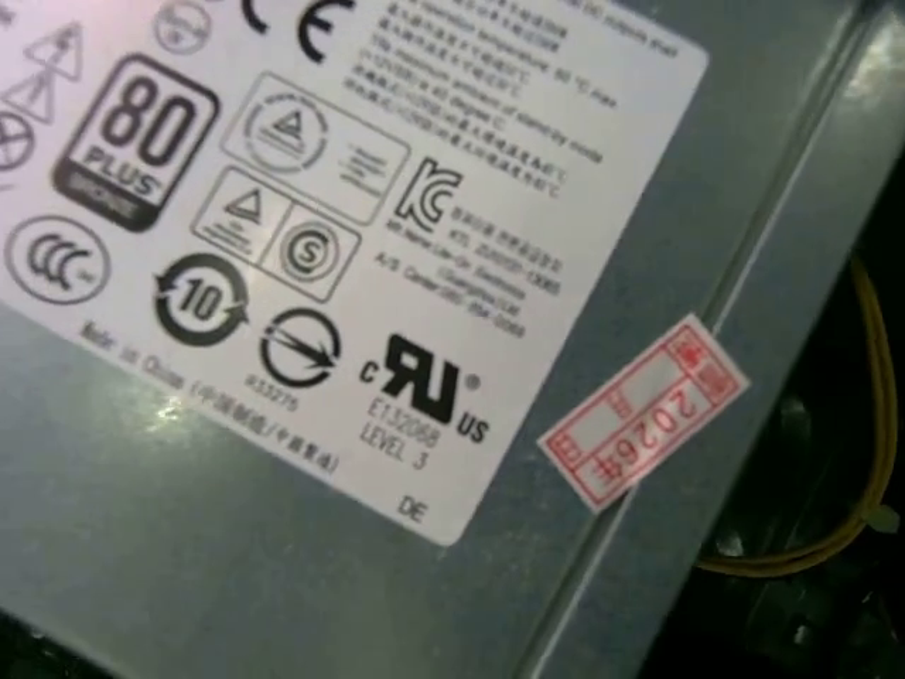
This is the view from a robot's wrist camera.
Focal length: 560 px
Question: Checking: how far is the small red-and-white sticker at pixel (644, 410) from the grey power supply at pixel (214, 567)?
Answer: 0.033 m

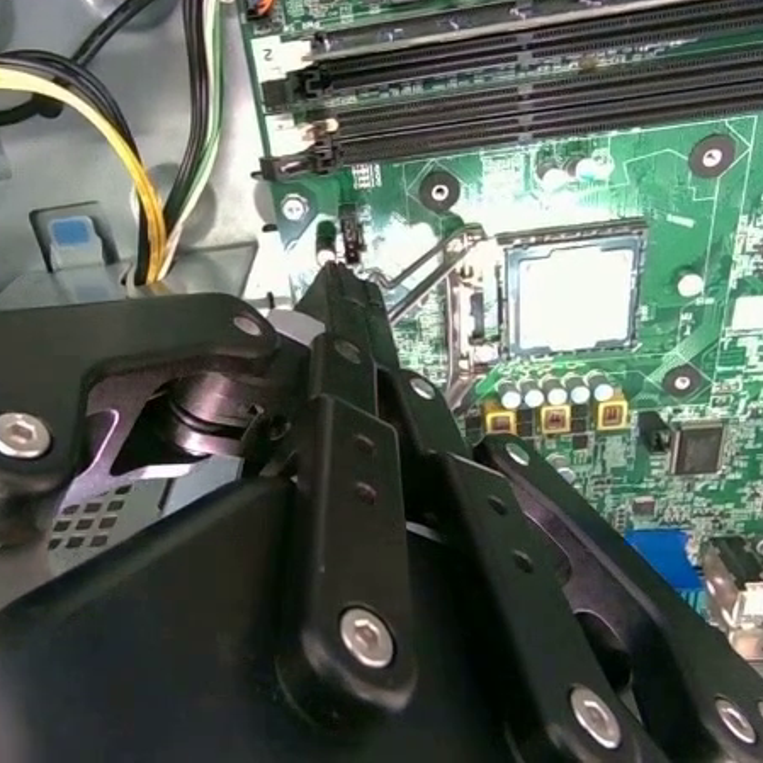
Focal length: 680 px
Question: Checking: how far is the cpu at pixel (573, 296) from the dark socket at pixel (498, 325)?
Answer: 0.024 m

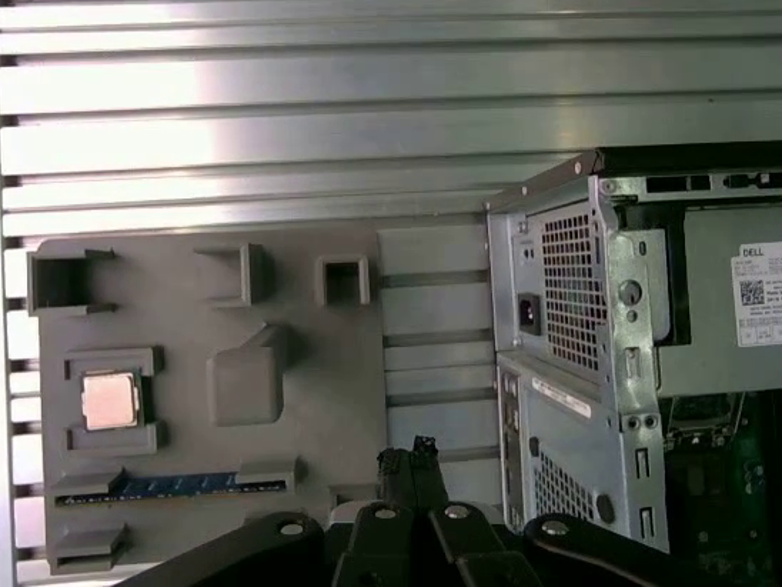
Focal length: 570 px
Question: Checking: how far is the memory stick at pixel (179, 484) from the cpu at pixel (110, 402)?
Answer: 0.067 m

